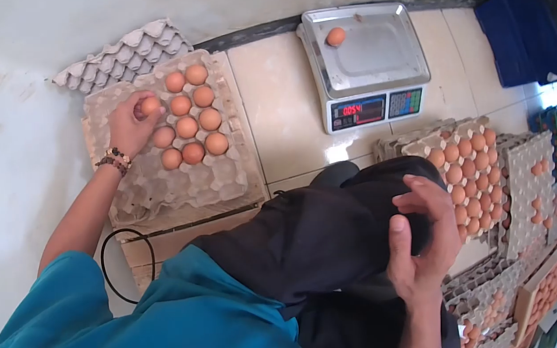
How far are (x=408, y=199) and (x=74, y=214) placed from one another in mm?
430

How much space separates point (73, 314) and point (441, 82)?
3.350ft

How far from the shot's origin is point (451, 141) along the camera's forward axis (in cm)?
53.3

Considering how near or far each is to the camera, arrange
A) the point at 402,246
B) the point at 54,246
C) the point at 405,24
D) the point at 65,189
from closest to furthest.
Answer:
1. the point at 402,246
2. the point at 54,246
3. the point at 65,189
4. the point at 405,24

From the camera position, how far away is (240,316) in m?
0.305

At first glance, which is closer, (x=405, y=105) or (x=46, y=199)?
(x=46, y=199)

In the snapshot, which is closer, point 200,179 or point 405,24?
point 200,179

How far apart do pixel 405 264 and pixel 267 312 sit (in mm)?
214

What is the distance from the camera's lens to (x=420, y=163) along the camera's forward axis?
349mm

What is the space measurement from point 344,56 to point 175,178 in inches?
19.80

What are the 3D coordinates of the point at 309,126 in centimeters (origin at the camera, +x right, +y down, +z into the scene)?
(8.6, -12.9, 73.8)

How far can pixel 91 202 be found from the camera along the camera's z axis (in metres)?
0.318

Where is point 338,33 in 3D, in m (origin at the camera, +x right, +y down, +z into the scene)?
(0.165, -0.344, 0.608)

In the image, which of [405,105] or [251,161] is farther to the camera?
[405,105]

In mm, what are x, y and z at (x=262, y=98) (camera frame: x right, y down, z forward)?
(-39, -205, 725)

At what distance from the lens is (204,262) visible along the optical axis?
38.0 centimetres

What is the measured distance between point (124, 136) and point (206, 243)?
0.731ft

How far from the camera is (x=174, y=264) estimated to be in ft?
1.301

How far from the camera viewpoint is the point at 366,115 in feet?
2.321

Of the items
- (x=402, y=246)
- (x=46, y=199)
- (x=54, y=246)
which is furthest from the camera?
(x=46, y=199)

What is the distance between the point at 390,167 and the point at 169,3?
471mm

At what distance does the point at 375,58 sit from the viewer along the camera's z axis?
63.7 centimetres

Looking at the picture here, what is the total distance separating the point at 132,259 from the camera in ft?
1.820
